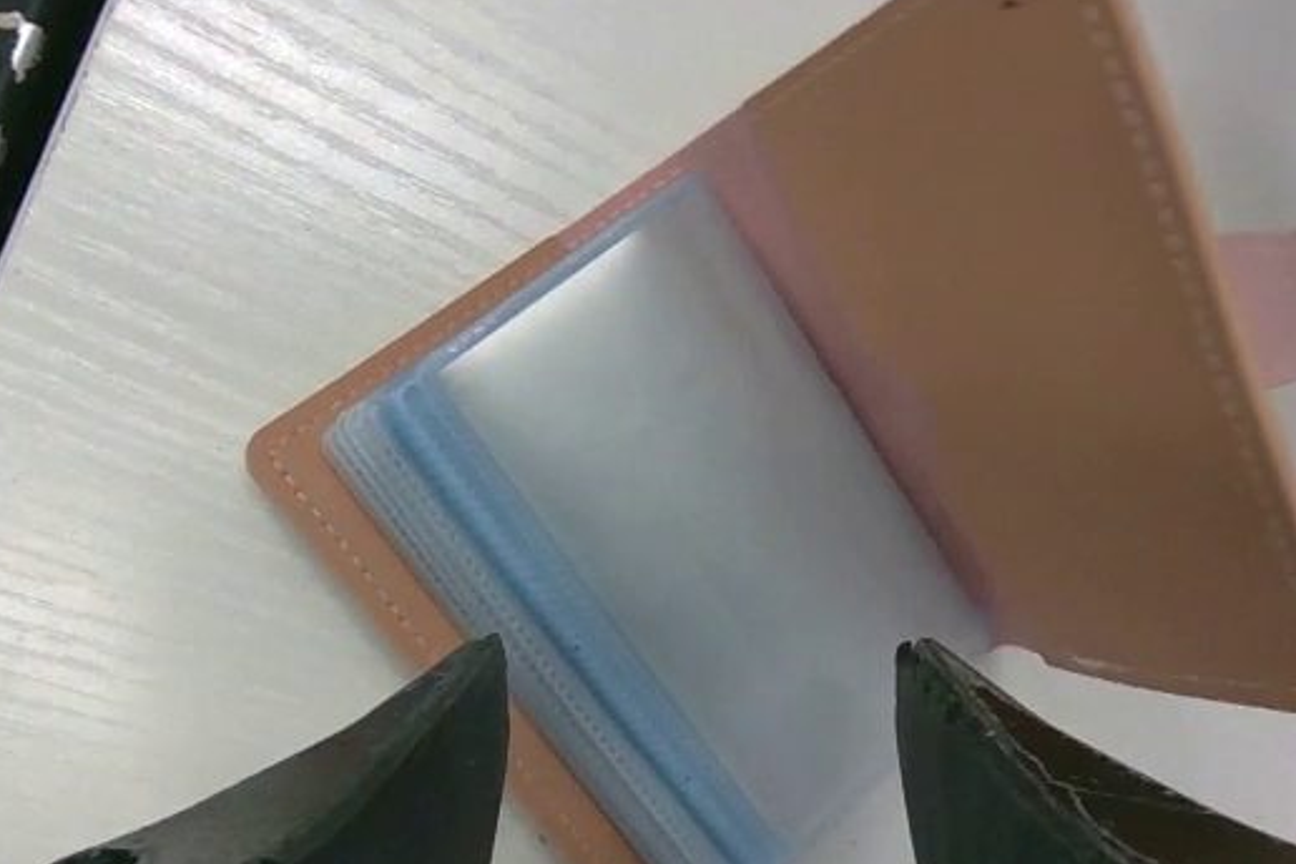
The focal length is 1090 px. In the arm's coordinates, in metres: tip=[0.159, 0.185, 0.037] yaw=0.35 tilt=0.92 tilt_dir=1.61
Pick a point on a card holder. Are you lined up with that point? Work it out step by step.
Card holder: at (1081, 305)
Going straight down, the gripper lands at: (665, 646)
Error right in the picture ≈ 0.038 m
Error up in the picture ≈ 0.046 m
Picture right, in the arm's axes = (cos(yaw), sin(yaw)) = (cos(0.35), sin(0.35)) = (0.939, 0.343)
Picture up, in the arm's axes = (-sin(yaw), cos(yaw)) = (-0.343, 0.939)
Move = error right × picture right + error up × picture up = 0.038 × (0.939, 0.343) + 0.046 × (-0.343, 0.939) = (0.020, 0.056) m
Target = tip + move = (0.159, 0.185) + (0.020, 0.056) = (0.179, 0.241) m
Distance to move = √(0.020² + 0.056²) = 0.059 m
Lined up (within 0.02 m)? 0.059 ≥ 0.02, so no
